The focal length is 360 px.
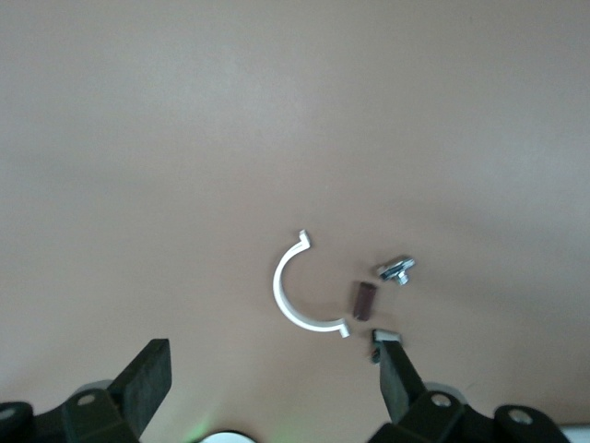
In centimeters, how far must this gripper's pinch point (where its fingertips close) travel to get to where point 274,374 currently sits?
56.1

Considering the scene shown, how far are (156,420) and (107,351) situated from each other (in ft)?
0.582

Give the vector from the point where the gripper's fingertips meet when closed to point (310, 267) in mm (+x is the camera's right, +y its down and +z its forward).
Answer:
(32, 10, 460)

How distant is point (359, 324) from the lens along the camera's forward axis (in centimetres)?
63.6

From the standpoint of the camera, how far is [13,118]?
632 millimetres

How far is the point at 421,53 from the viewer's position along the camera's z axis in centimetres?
53.2

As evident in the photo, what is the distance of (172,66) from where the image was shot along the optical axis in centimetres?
58.0

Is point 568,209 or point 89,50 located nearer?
point 568,209

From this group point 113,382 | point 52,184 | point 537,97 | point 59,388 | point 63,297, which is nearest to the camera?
point 113,382

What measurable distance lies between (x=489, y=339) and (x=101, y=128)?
765 mm

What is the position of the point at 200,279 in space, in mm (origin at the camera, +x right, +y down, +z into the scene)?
(-179, 98, 655)

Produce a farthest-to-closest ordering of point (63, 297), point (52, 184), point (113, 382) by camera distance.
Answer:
point (63, 297), point (52, 184), point (113, 382)

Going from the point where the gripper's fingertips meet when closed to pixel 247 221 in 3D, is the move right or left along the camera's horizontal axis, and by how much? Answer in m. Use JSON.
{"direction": "left", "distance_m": 0.077}

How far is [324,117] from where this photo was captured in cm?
56.9

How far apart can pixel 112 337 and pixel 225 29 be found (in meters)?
0.607

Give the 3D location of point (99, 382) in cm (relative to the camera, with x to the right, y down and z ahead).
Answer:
(-38.1, 30.1, 67.9)

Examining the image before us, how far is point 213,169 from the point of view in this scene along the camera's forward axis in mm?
608

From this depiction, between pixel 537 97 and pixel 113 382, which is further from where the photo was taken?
pixel 537 97

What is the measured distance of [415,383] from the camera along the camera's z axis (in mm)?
117

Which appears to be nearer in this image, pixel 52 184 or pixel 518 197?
pixel 518 197

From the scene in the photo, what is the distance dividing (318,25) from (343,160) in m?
0.207

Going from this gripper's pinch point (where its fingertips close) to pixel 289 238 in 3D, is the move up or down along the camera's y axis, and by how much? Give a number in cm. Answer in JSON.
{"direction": "up", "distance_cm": 4.0}

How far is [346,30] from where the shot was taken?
1.764 feet

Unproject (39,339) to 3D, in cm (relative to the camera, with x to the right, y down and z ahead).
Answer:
(-53.1, 23.3, 72.7)

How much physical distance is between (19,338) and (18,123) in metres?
0.434

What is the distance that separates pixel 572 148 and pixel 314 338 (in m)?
0.516

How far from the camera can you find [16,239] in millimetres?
684
